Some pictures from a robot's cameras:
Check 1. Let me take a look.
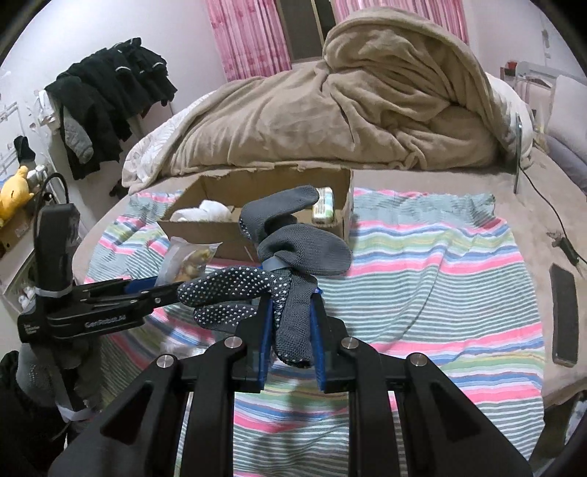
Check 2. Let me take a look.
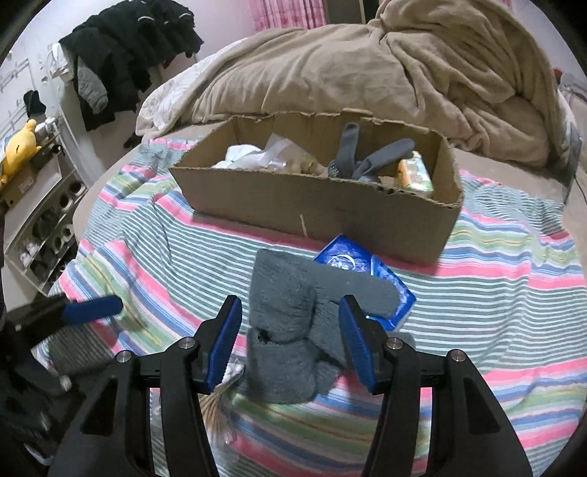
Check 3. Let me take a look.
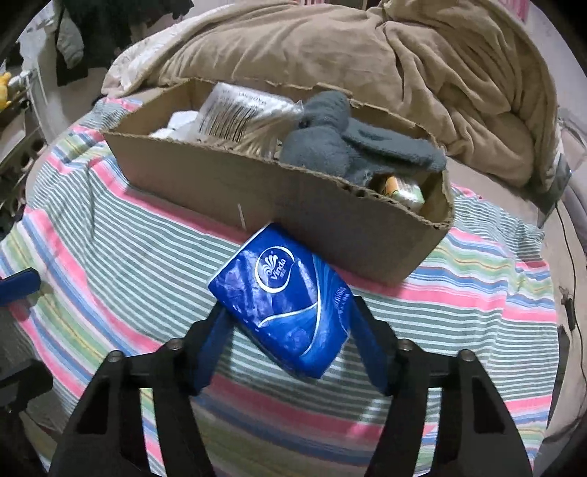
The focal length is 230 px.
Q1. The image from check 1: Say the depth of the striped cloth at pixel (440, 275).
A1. Its depth is about 20.3 cm.

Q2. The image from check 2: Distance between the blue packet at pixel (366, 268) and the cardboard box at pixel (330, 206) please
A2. Around 4.9 cm.

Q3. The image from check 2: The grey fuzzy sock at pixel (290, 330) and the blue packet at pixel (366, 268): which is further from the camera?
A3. Probably the blue packet.

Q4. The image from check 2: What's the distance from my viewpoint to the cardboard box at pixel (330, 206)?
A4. It's 15.1 cm away.

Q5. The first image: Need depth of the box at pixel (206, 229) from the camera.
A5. 25.7 cm.

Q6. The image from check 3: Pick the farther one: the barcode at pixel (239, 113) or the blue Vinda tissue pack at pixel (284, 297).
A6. The barcode is the farther one.

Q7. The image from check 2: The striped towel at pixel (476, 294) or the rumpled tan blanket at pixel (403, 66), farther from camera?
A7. The rumpled tan blanket sits farther back.

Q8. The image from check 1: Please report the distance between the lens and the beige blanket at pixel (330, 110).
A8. 44.5 cm or so.

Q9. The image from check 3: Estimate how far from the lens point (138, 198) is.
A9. 17.0 cm.

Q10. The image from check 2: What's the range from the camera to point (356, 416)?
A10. Point (356, 416) sits about 11.0 cm away.

